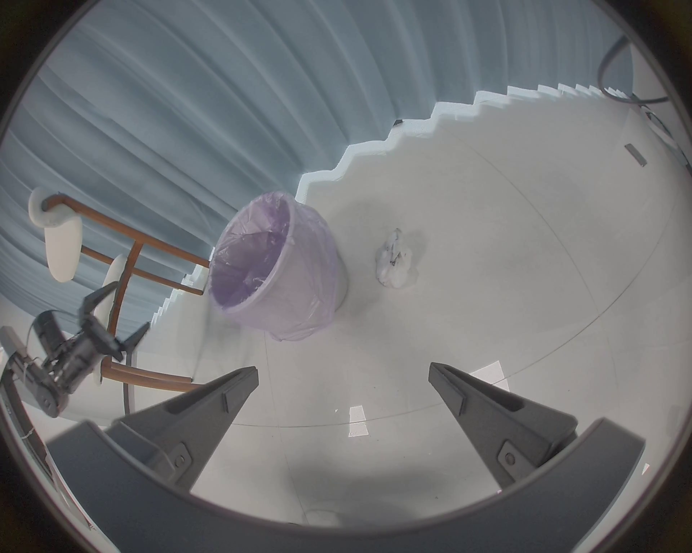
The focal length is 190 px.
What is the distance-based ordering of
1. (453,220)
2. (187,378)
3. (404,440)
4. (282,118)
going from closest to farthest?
(404,440)
(453,220)
(282,118)
(187,378)

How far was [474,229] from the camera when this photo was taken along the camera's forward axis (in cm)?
35.1

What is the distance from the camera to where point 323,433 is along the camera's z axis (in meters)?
0.345

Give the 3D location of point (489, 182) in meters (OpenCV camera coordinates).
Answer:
(0.360, -0.235, 0.361)

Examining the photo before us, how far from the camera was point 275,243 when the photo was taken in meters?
0.384

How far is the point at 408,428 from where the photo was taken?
28.1 cm

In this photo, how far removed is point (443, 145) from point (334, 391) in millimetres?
740

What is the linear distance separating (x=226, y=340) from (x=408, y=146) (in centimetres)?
93.8

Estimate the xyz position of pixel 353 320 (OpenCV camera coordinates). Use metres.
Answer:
(0.018, 0.097, 0.413)

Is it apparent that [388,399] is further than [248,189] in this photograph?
No

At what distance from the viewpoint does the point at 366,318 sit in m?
0.399

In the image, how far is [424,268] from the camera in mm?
378

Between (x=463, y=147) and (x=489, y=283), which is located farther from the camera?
(x=463, y=147)

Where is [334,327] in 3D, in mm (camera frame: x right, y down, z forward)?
(-26, 119, 428)

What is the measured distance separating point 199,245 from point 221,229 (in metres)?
0.154

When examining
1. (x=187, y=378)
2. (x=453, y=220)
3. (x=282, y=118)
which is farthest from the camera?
(x=187, y=378)

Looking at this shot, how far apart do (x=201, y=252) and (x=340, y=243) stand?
738 mm

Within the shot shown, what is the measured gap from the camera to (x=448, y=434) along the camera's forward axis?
0.246 metres

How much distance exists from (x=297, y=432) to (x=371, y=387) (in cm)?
24.0

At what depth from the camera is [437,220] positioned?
1.307 feet

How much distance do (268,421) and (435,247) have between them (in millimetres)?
622

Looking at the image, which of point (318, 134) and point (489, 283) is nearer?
point (489, 283)

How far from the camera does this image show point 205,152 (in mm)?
437
